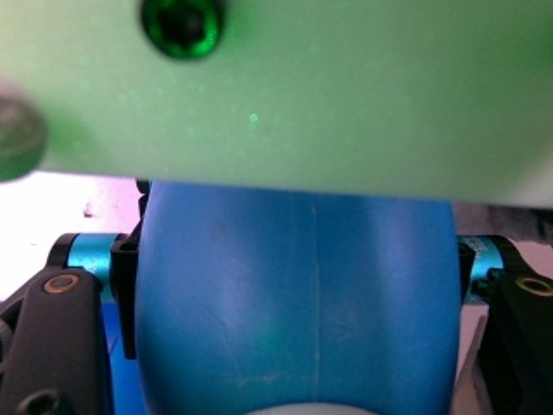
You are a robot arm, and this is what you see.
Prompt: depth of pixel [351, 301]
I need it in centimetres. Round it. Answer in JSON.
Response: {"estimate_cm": 6}

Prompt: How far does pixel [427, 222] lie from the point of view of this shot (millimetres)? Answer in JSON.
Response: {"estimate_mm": 70}

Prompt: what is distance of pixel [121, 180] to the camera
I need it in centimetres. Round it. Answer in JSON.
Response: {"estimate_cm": 28}

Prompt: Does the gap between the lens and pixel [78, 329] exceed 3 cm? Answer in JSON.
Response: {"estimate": true}

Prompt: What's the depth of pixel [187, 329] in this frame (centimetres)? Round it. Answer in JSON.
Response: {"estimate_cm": 6}

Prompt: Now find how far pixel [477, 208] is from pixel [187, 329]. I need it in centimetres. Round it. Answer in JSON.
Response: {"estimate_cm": 40}

